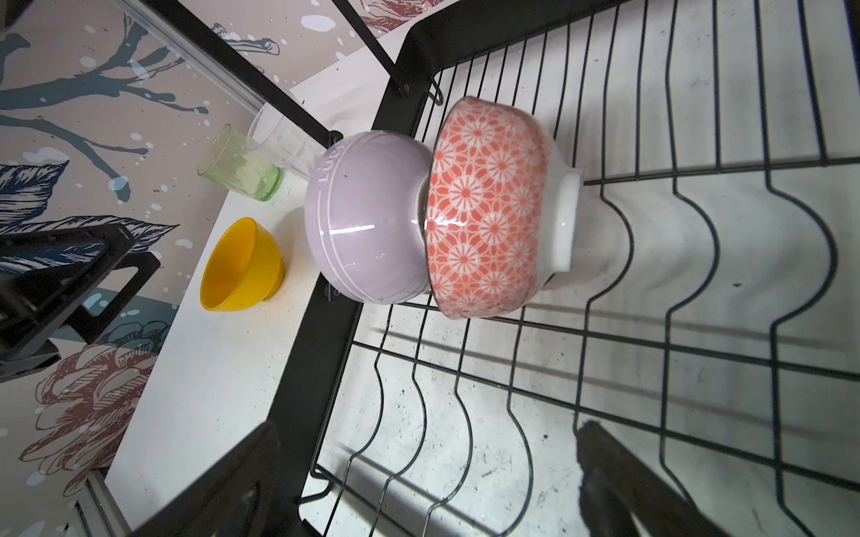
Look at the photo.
So to get the lilac bowl @ x=371, y=172 to the yellow bowl @ x=255, y=263, are we moving it closer to the camera or farther from the camera? Farther.
With the dish rack @ x=691, y=340 as the reference, is the lilac bowl @ x=371, y=172 down or up on screen? Up.
In this image, should the gripper shift left or right to narrow the gap between itself and the pink-patterned bowl @ x=503, y=196? Right.
As seen in the picture, which way should the gripper move horizontally to make room between itself and the yellow bowl @ x=255, y=263? Right.
Which side of the frame should the lilac bowl @ x=371, y=172 be slid toward to align with the gripper? Right.
